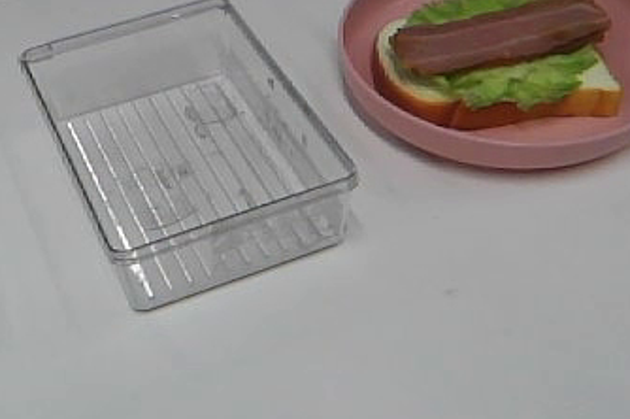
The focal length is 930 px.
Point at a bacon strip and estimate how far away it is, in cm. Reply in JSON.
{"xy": [557, 23], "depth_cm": 56.5}
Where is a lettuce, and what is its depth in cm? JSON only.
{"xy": [546, 80], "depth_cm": 54.7}
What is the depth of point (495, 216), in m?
0.511
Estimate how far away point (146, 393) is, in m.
0.441
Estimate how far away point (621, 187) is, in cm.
52.1
